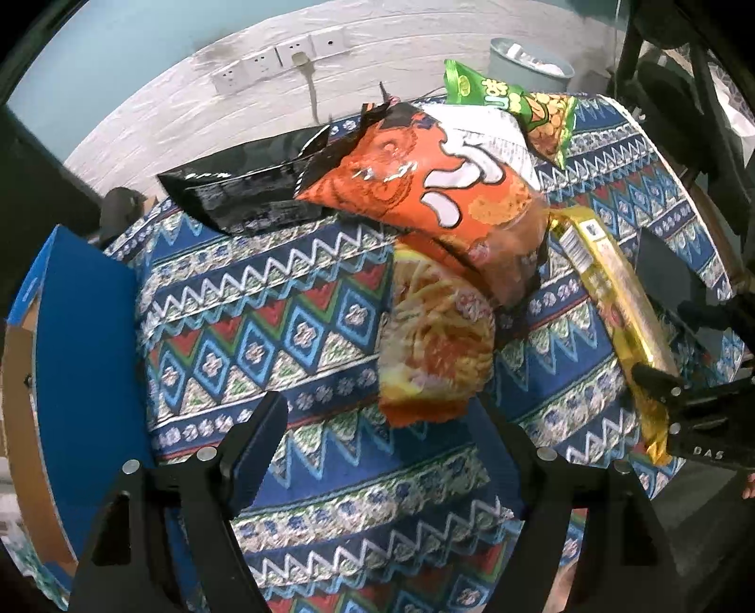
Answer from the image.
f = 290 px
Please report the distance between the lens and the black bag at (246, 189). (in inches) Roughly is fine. About 6 in from the camera.
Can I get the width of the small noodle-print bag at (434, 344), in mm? Somewhere near 64 mm.
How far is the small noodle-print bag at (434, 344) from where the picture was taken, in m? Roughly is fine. The depth is 0.13 m.
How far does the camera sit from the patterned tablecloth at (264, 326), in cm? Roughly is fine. I'd say 19 cm.
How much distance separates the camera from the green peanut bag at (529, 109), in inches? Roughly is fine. I'd estimate 7 in.
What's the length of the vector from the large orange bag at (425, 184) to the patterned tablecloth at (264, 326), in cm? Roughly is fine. Around 14 cm, point to point.
